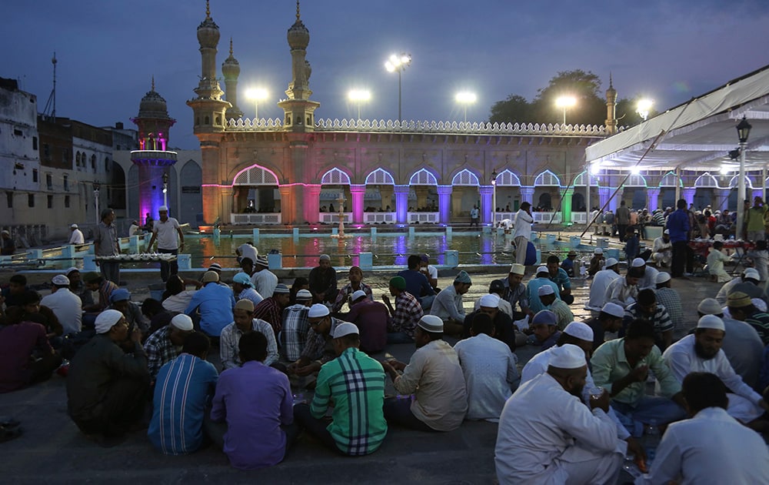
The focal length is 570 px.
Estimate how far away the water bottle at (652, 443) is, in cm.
407.4
